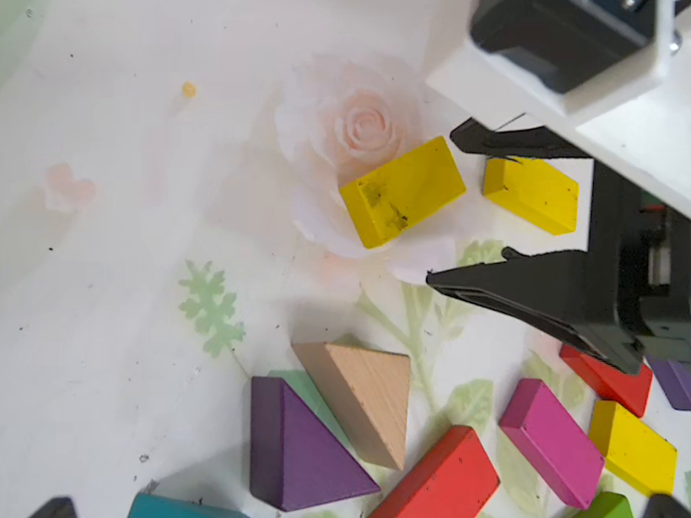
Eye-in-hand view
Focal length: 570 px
- the purple brick at (544,432) range from camera (cm): 29
- estimated 3D distance, the purple triangle at (302,467) to the tan triangle at (364,380) (cm): 4
- range to the purple triangle at (302,467) (cm): 20
- object width the yellow brick at (403,193) (cm): 3
- nearer to lens (the tan triangle at (364,380) / the yellow brick at (403,193)): tan triangle
